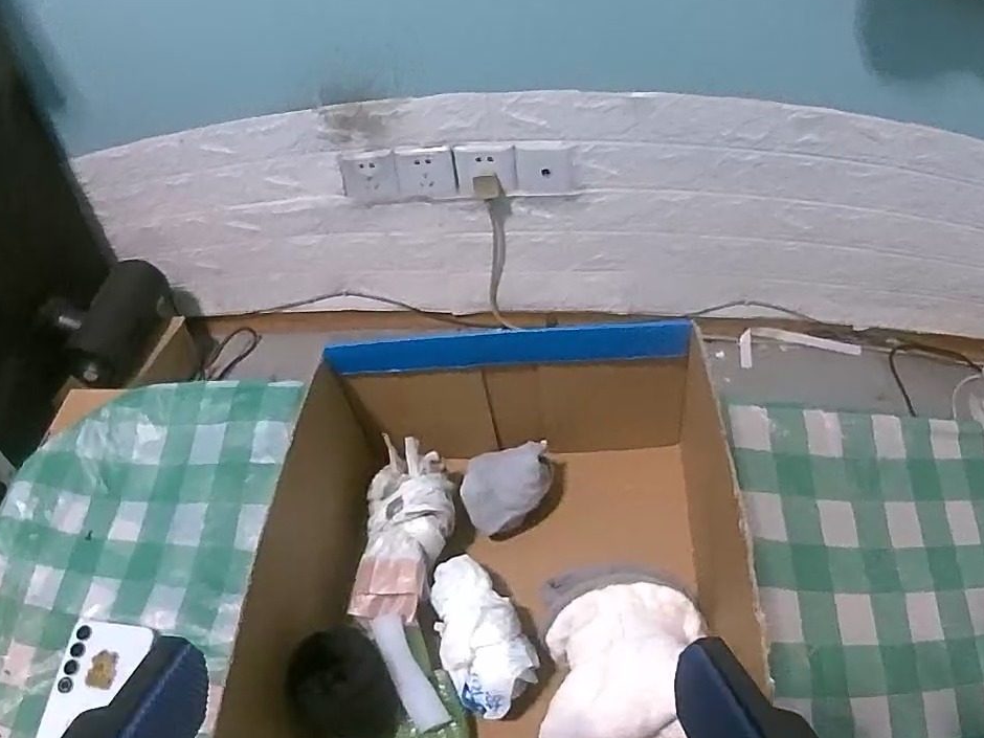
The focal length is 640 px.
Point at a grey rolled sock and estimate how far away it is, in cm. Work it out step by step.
Location: (507, 485)
Edge pixels: (462, 503), (554, 479)
Apparent size = √((554 - 462)² + (503 - 479)²) = 95 px
Actual size ≈ 5.7 cm
Distance from the camera = focal length × actual size / apparent size = 640 × 5.7 / 95 = 38.4 cm
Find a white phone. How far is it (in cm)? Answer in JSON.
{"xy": [90, 680], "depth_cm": 38.1}
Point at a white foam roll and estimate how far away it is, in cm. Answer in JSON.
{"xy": [410, 684], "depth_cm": 32.3}
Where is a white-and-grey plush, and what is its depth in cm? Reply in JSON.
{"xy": [615, 684], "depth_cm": 27.0}
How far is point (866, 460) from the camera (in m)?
0.38
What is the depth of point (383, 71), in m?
0.73
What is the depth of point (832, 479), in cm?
38.2
